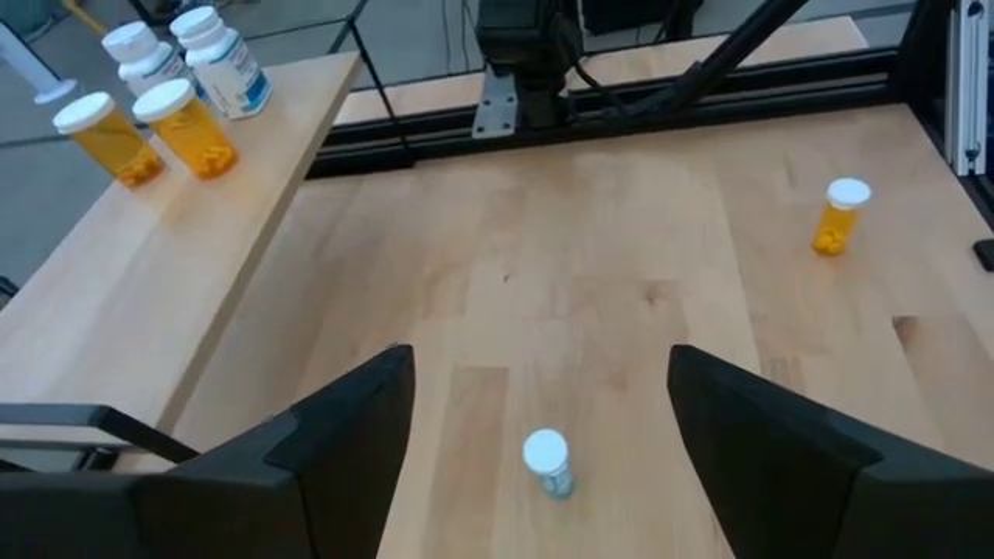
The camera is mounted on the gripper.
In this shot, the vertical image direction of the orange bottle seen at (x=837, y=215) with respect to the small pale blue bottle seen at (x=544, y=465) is up.
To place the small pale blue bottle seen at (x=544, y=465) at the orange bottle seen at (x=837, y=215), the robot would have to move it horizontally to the right in the image.
